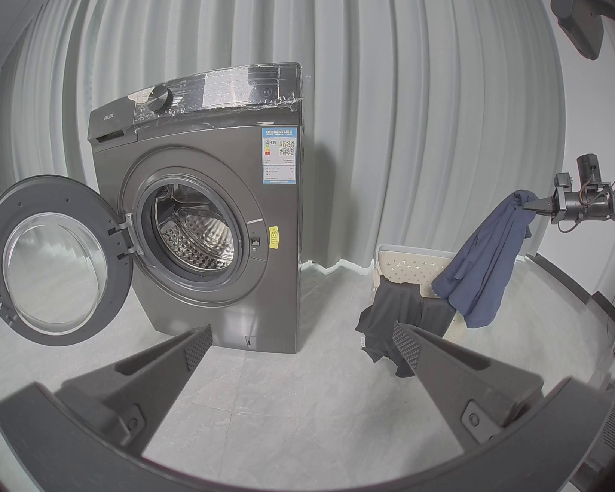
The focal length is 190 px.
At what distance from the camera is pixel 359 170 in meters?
0.954

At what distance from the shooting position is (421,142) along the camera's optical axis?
82.1 centimetres

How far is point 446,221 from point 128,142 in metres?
1.512

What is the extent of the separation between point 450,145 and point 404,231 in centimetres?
54.5

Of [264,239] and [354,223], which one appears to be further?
[354,223]

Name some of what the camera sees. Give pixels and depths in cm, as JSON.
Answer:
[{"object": "steel drum", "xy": [189, 231], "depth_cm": 73.2}]

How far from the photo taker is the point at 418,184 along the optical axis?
3.224ft

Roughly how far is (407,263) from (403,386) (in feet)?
1.463

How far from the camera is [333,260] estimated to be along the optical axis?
1166 millimetres

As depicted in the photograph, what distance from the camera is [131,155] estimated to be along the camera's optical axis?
33.3cm

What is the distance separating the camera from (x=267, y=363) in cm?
63.6

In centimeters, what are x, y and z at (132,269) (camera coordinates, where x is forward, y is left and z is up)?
(45.9, 52.7, -8.3)

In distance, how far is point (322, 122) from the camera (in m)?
0.817

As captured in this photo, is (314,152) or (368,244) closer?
(314,152)

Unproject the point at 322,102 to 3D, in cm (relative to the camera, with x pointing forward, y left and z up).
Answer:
(77.0, -7.8, 67.0)

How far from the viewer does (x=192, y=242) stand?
0.690 m

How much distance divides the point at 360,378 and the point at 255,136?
773 mm

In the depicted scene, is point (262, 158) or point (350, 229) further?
point (350, 229)
